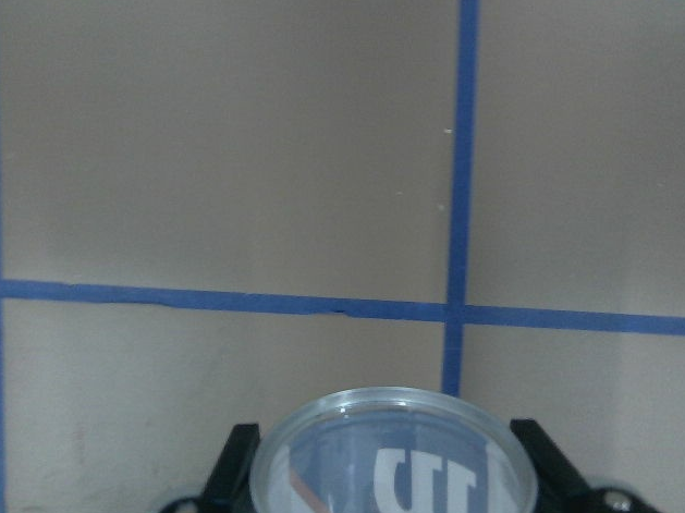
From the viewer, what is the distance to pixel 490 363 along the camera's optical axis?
0.266m

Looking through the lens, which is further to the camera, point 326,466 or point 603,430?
point 603,430

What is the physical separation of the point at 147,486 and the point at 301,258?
14.6 centimetres

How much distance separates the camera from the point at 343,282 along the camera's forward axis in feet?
0.858

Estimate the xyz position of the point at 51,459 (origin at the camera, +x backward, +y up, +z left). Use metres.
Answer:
(-0.265, -0.107, 0.153)

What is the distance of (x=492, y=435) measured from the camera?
175mm

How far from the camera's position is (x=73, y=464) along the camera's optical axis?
0.870ft

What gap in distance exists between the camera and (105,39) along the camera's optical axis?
252mm

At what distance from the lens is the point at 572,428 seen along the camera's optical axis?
27.0 cm

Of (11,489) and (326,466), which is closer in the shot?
(326,466)

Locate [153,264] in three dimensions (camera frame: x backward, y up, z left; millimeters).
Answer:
(-259, -4, 97)

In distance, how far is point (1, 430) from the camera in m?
0.263

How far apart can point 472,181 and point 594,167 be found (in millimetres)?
64

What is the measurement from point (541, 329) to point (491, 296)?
3.2 centimetres

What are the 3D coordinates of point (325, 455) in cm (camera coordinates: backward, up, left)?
(-17.8, -7.0, 0.6)

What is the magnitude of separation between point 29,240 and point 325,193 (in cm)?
15.2

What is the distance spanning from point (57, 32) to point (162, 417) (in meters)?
0.202

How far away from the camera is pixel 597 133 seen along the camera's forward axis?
0.259 m

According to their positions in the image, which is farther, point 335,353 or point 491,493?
point 335,353

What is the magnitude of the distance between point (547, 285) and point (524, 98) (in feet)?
0.318

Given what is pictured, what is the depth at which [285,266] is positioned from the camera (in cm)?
26.0
